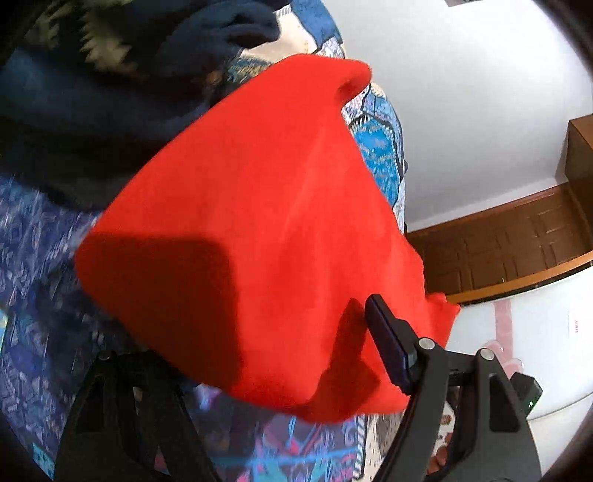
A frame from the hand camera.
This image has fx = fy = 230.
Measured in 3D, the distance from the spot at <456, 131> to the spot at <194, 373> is 1764 millimeters.
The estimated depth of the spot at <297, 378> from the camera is 81 millimeters.
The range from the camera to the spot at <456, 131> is 1154 millimeters.
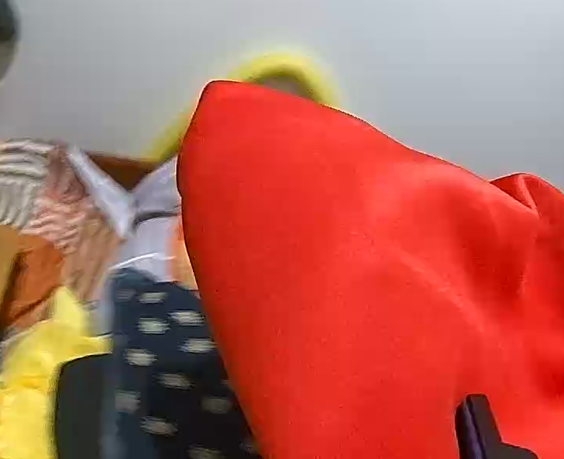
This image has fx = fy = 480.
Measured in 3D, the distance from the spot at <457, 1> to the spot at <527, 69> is 322 millimeters.
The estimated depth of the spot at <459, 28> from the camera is 1220 millimeters.
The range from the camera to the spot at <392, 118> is 1400 millimeters.
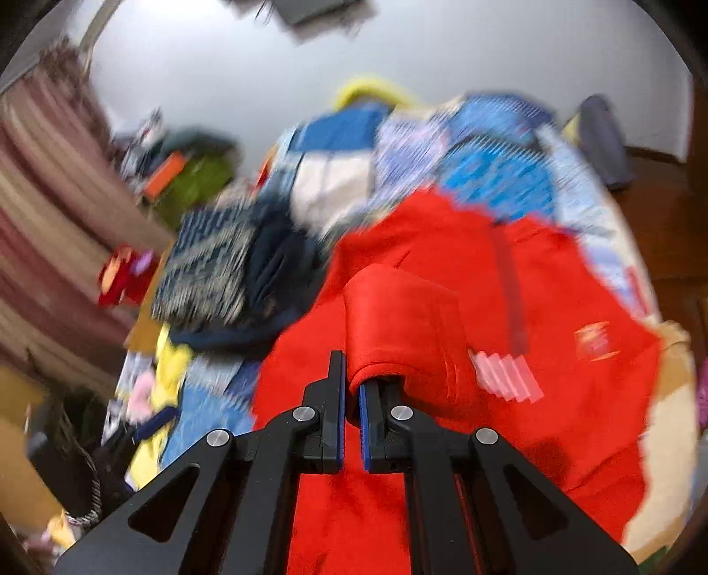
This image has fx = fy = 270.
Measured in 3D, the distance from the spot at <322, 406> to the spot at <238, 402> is 372 millimeters.
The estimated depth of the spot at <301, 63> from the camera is 992 millimeters.
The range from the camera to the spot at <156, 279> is 845 millimeters.
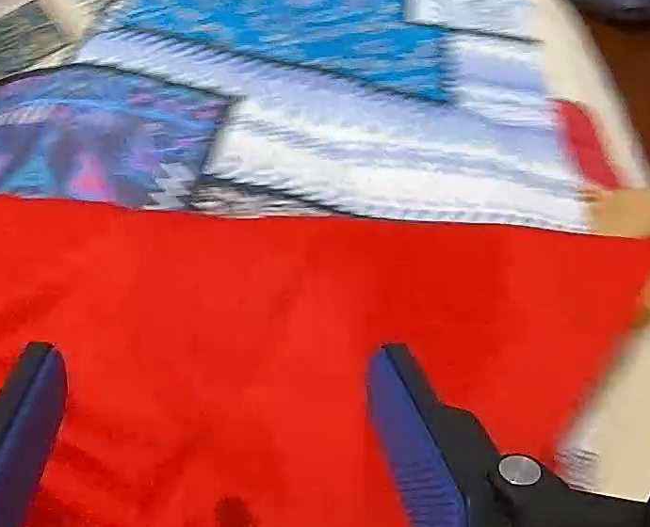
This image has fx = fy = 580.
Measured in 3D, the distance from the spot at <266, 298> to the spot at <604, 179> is 298 millimeters.
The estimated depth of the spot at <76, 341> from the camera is 234 millimeters.
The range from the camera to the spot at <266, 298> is 243 millimeters.
